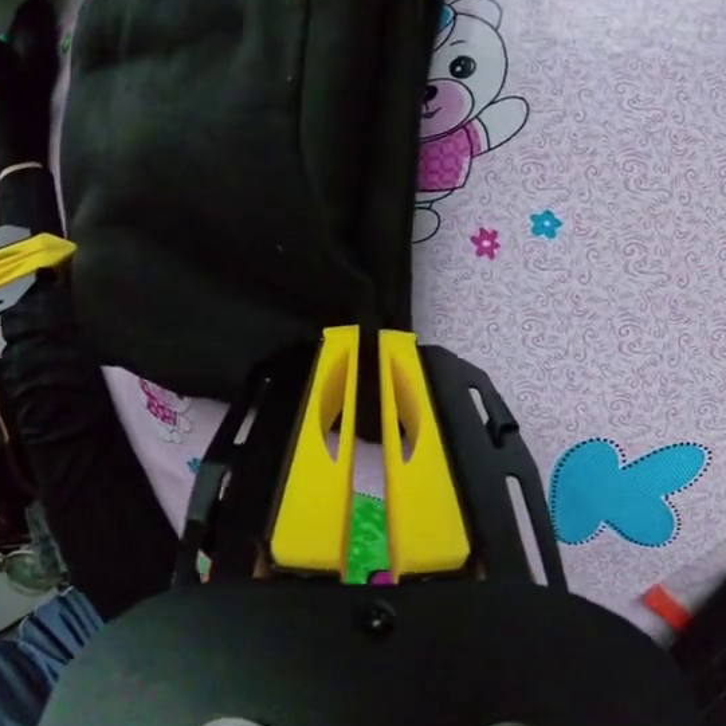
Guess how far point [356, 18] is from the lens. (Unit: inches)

4.3 in

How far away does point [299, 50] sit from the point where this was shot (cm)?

11.9 cm

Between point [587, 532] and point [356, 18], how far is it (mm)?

281 mm

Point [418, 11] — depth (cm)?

11.9 cm

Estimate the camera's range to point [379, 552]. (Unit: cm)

26.7 cm

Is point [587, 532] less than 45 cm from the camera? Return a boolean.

true

